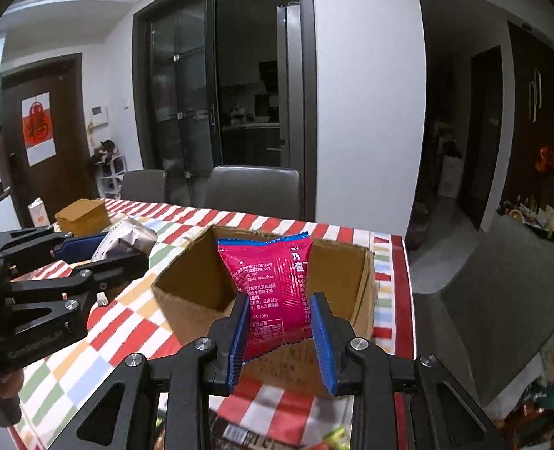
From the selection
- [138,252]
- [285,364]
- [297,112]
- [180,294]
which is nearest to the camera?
[138,252]

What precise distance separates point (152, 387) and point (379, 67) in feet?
4.506

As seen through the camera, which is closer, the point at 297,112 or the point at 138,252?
the point at 138,252

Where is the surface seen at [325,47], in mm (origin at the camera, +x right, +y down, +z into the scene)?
(255, -961, 994)

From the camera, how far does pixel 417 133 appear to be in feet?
3.404

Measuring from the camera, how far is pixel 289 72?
4.331 ft

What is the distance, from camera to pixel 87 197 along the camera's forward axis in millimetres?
1829

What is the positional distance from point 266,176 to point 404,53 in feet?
3.279

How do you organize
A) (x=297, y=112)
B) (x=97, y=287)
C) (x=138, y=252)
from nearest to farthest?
(x=97, y=287) < (x=138, y=252) < (x=297, y=112)

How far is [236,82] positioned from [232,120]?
655 mm

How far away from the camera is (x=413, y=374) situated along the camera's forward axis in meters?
0.058

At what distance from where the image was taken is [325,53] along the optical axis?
1.012 m

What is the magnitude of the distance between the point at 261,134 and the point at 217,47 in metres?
2.126

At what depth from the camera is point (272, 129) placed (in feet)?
10.922

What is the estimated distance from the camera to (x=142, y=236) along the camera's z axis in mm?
138

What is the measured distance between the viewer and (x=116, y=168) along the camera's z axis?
1.876 meters

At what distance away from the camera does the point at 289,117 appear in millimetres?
1497

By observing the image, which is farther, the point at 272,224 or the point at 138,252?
the point at 272,224

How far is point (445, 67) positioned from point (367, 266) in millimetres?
4060

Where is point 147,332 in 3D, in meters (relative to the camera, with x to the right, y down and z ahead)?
(-0.226, 0.184, 0.337)

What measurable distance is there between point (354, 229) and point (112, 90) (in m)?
2.470

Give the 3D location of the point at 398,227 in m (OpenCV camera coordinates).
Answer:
(0.747, 0.007, 1.324)

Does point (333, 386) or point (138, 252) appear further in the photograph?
point (138, 252)
